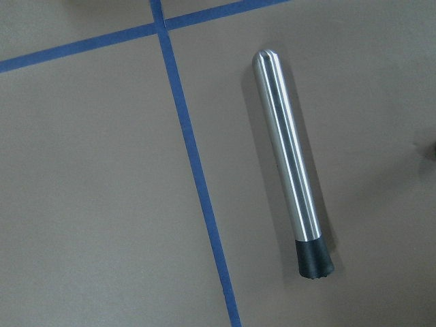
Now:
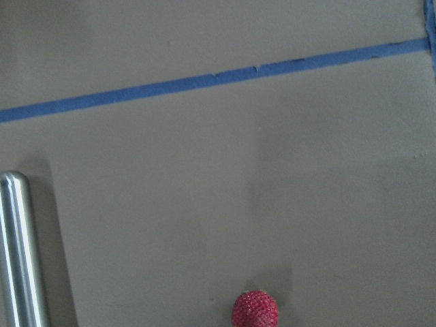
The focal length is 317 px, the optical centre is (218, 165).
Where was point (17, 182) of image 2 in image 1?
[275, 57]
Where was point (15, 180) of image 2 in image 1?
[274, 54]
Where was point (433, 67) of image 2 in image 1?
out of view
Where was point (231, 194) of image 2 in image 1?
[429, 62]
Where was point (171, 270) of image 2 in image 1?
[384, 123]
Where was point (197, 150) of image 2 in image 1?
[403, 28]
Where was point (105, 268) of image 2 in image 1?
[335, 124]
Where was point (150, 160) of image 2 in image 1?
[367, 37]
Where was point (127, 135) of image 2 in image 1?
[348, 17]
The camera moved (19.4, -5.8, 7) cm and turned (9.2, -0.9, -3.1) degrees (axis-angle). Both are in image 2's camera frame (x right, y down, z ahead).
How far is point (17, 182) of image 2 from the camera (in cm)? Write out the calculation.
In image 1: (275, 57)
Lens distortion: small
Corrected for the turn = (275, 57) rotated by (-9.2, 0.9, 3.1) degrees = (282, 114)
Shift in x = 282 - 17 = 265 px
Pixels from centre = 282 - 218 = 64 px
Depth = (focal length · move right - pixels from centre · move ahead) / shift = (317 · 19.4 - 64 · 7) / 265 = (6149.8 - 448) / 265 = 5701.8 / 265 = 21.5 cm
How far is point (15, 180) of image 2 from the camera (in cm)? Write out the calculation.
In image 1: (274, 54)
Lens distortion: small
Corrected for the turn = (274, 54) rotated by (-9.2, 0.9, 3.1) degrees = (281, 111)
Shift in x = 281 - 15 = 266 px
Pixels from centre = 281 - 218 = 63 px
Depth = (focal length · move right - pixels from centre · move ahead) / shift = (317 · 19.4 - 63 · 7) / 266 = (6149.8 - 441) / 266 = 5708.8 / 266 = 21.5 cm
